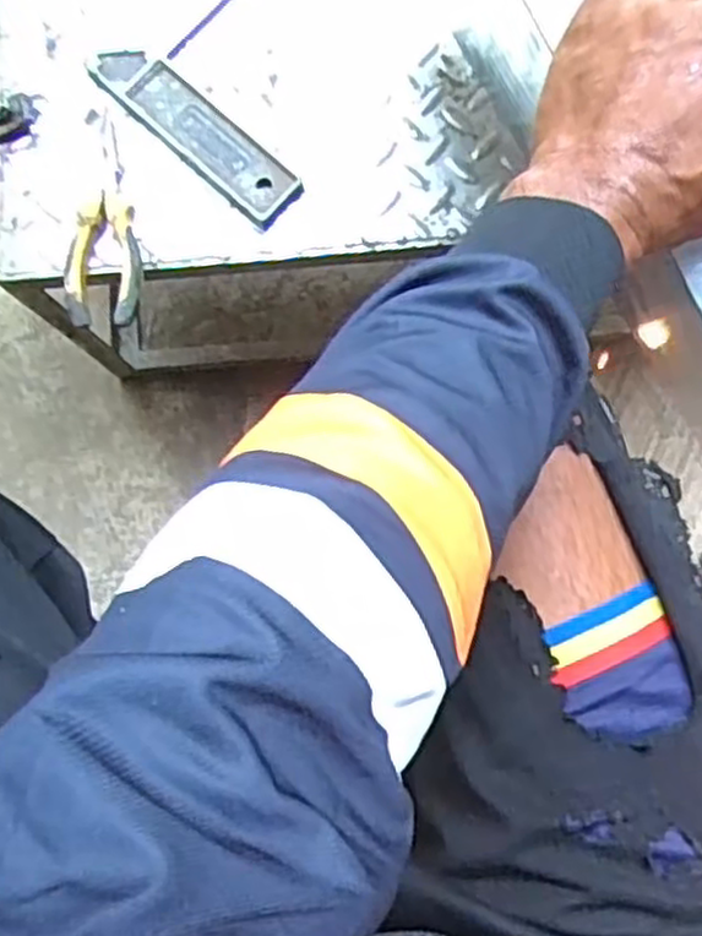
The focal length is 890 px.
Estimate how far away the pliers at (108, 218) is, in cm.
63.5
